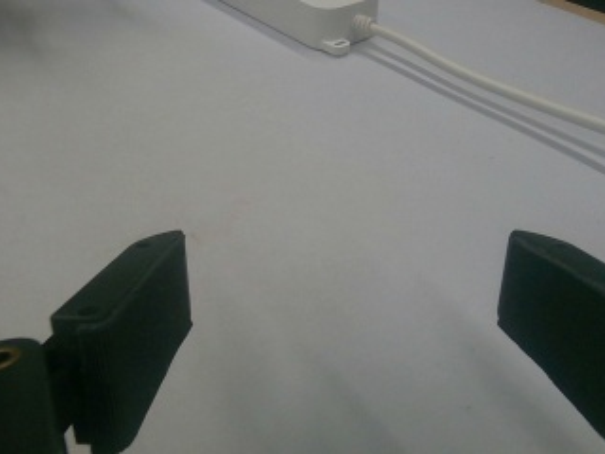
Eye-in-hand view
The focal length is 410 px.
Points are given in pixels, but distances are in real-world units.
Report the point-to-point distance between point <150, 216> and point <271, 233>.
I'd say 57mm.
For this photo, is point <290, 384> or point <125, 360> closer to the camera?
Point <125, 360> sits closer.
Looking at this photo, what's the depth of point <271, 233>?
Point <271, 233> sits about 186mm away.
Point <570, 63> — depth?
Maybe 318mm.
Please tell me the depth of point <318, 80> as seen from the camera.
It's roughly 284mm from the lens.
